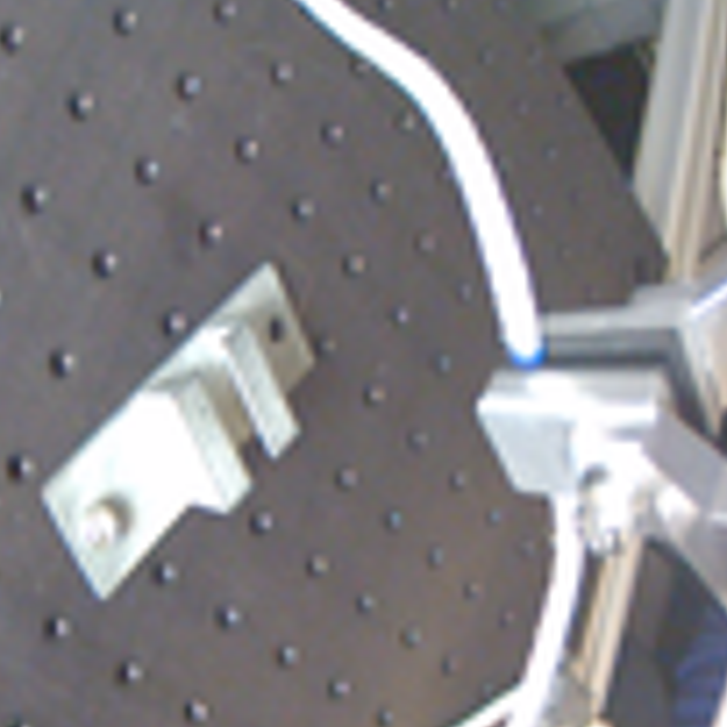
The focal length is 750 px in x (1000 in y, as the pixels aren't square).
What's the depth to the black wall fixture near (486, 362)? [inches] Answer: not in the image
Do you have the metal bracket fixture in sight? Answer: yes
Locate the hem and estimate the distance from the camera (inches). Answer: not in frame
